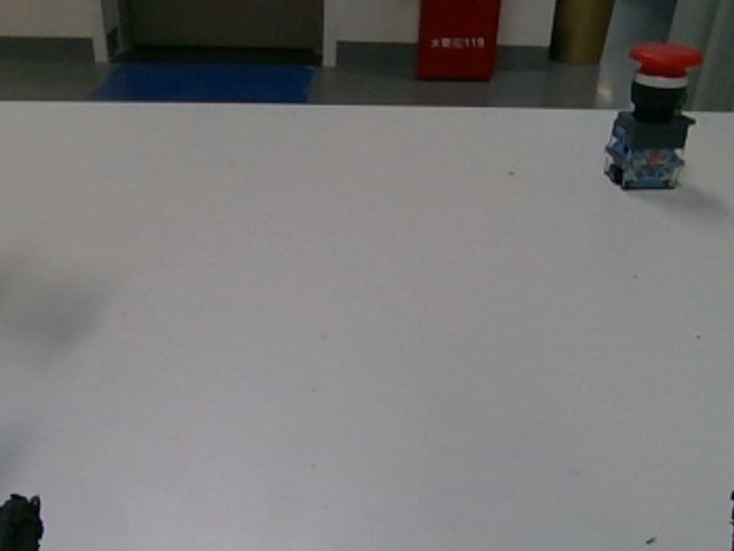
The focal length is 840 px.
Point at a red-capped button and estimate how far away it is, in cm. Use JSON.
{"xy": [659, 57], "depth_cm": 44.7}
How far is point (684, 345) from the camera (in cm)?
33.1
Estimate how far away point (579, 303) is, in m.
0.36
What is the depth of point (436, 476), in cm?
26.5
